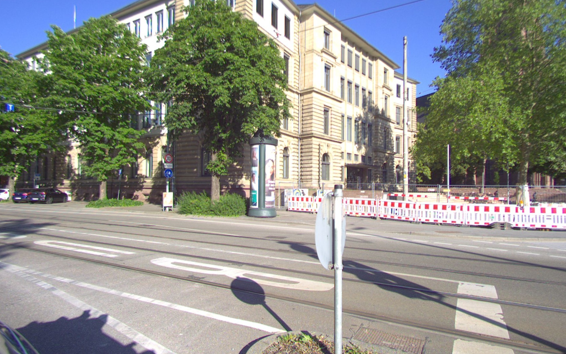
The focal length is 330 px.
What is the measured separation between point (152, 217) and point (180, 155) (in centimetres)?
1066

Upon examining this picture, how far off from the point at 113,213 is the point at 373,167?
29.0 metres

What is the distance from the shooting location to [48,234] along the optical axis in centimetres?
1072

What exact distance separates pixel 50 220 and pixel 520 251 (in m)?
19.4

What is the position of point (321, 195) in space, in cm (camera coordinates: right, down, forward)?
(298, 139, 2510)

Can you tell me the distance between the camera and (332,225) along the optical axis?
15112mm

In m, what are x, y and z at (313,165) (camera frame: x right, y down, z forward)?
(3.05, -1.10, 32.66)

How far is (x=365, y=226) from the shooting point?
14.7 m

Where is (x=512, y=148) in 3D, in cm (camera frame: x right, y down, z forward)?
(1896, -228, 2726)

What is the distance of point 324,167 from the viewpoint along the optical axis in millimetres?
34952

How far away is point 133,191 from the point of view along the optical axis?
32.4m

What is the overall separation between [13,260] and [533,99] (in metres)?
31.4

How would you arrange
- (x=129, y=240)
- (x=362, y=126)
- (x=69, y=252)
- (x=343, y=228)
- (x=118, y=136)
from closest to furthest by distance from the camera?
1. (x=69, y=252)
2. (x=129, y=240)
3. (x=343, y=228)
4. (x=118, y=136)
5. (x=362, y=126)

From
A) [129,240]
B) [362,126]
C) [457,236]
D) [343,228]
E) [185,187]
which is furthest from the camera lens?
[362,126]

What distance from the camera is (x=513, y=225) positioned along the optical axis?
14911mm

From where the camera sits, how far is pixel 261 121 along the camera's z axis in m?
17.5

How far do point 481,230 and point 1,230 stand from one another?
18.8 meters

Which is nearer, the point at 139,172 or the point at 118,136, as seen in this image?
the point at 118,136

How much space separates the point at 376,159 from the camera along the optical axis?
43.8 metres

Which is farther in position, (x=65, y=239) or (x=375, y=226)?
(x=375, y=226)

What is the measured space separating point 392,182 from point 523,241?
122 ft

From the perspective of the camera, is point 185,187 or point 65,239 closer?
point 65,239

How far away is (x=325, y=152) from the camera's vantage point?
34.5m
